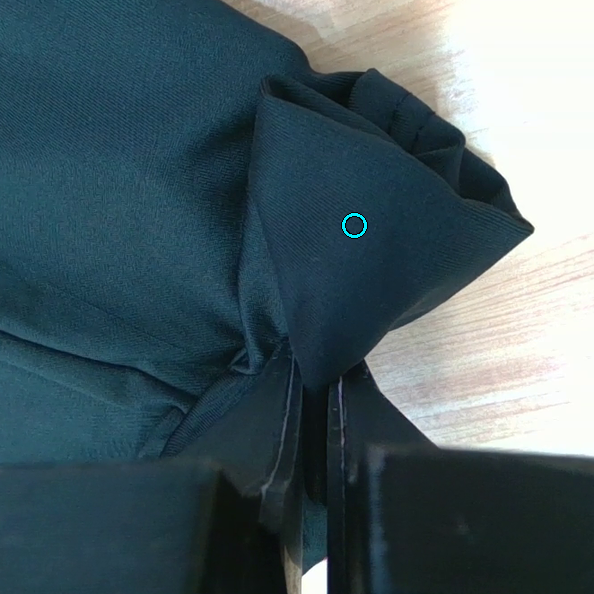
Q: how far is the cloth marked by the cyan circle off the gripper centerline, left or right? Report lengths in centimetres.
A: Around 0.8 centimetres to the right.
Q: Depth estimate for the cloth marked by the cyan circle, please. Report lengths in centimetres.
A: It's about 10.9 centimetres away.
